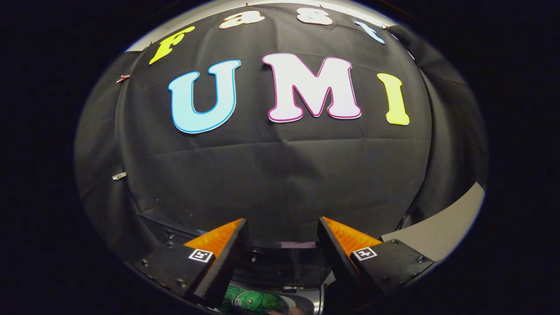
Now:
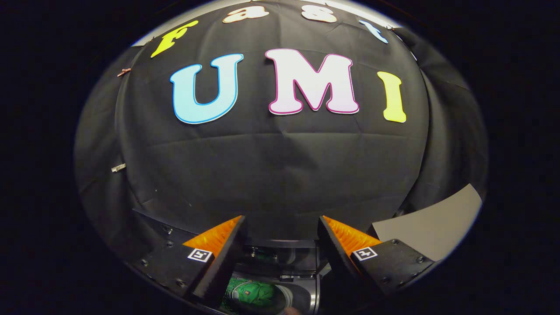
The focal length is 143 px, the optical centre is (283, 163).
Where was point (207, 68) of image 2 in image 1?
[205, 75]
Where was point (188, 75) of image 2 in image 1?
[186, 83]
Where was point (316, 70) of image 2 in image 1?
[316, 74]
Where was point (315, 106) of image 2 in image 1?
[316, 112]
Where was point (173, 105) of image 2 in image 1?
[172, 114]
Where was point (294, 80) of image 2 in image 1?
[293, 86]
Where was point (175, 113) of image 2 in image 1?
[174, 123]
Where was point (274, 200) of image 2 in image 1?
[277, 210]
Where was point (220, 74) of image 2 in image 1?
[218, 81]
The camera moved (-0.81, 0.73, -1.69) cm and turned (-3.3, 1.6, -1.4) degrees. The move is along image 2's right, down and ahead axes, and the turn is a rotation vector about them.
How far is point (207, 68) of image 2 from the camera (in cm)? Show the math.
In image 1: (205, 75)
Lens distortion: too large to triangulate
Estimated depth ≈ 37.7 cm
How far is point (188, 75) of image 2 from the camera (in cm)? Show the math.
In image 1: (186, 83)
Lens distortion: too large to triangulate
Estimated depth ≈ 37.4 cm
